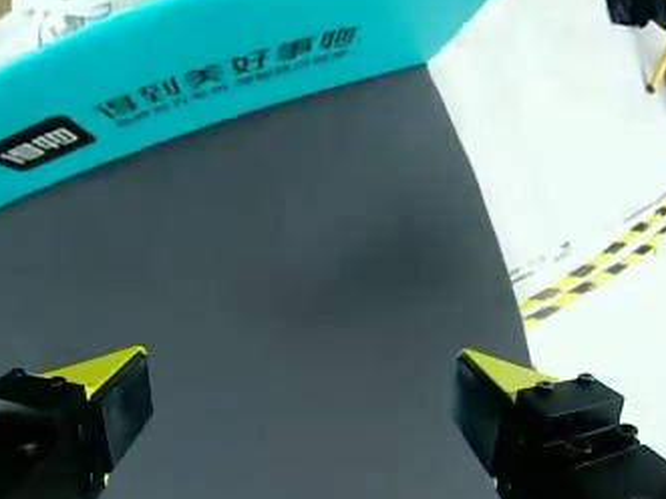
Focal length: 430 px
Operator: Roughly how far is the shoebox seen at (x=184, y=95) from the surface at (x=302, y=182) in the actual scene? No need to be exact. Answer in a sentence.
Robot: Measured in 3D, the distance from the shoebox seen at (x=184, y=95) to the surface at (x=302, y=182) is 11 centimetres.
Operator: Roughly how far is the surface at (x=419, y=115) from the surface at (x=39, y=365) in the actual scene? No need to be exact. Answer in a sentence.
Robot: Measured in 3D, the distance from the surface at (x=419, y=115) to the surface at (x=39, y=365) is 34 centimetres.
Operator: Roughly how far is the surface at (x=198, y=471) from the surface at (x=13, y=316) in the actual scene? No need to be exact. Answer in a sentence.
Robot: Measured in 3D, the distance from the surface at (x=198, y=471) to the surface at (x=13, y=316) is 18 centimetres.
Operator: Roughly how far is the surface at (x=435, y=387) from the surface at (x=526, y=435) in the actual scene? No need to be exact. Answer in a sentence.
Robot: Measured in 3D, the distance from the surface at (x=435, y=387) to the surface at (x=526, y=435) is 24 centimetres.
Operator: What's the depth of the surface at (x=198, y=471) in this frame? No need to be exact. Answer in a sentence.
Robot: The distance between the lens and the surface at (x=198, y=471) is 28 centimetres.
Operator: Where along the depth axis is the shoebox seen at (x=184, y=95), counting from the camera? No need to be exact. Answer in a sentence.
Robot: The camera is separated from the shoebox seen at (x=184, y=95) by 21 centimetres.
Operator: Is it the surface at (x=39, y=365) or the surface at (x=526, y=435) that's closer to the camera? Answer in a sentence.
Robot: Of the two, the surface at (x=39, y=365) and the surface at (x=526, y=435), the one nearest the camera is the surface at (x=526, y=435).
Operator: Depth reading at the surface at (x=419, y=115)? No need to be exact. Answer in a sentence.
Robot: The surface at (x=419, y=115) lies at roughly 30 centimetres from the camera.
